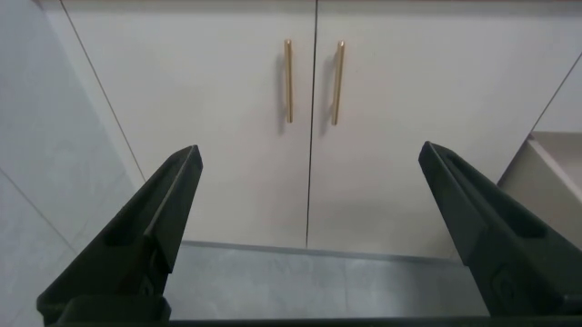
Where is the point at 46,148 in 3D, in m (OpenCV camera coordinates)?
(-0.391, -0.029, 0.471)

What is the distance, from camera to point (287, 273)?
855 mm

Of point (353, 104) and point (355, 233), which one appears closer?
point (353, 104)

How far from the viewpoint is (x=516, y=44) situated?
1.316 ft

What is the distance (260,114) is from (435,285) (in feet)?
2.294

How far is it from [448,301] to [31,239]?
93.9 centimetres

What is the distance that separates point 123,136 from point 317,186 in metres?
0.401

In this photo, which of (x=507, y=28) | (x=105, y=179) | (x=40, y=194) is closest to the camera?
(x=507, y=28)

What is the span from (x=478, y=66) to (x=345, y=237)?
1.566ft

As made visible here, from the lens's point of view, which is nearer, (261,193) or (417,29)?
(417,29)

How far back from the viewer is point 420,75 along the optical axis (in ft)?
1.446

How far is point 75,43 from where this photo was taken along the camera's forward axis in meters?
0.459

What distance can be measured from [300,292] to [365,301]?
177 mm

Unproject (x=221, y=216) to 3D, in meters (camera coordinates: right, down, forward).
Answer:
(-0.168, 0.123, 0.727)

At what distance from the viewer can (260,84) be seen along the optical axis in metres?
0.474

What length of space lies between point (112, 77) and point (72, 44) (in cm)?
7.0

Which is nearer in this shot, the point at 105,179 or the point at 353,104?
the point at 353,104

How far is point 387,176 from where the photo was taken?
0.589 m

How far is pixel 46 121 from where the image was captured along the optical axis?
468mm

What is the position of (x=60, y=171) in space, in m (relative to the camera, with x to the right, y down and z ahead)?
(-0.389, 0.008, 0.497)

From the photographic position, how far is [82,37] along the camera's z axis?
452mm

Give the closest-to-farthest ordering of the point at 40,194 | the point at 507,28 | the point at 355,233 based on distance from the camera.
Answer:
the point at 507,28 → the point at 40,194 → the point at 355,233

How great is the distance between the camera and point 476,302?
78.9cm
